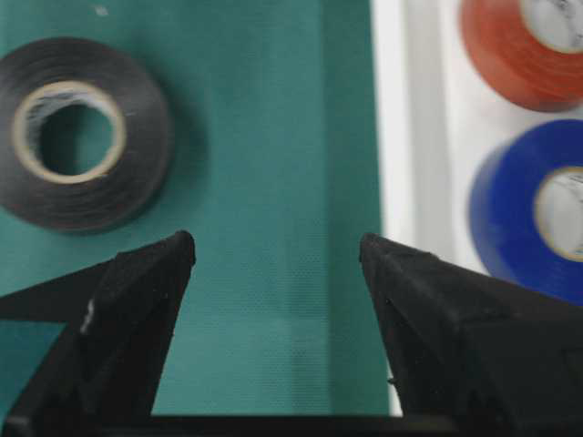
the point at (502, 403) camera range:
7.8 cm
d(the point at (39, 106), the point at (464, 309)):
17.4 cm
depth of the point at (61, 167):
22.2 cm
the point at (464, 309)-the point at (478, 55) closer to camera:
the point at (464, 309)
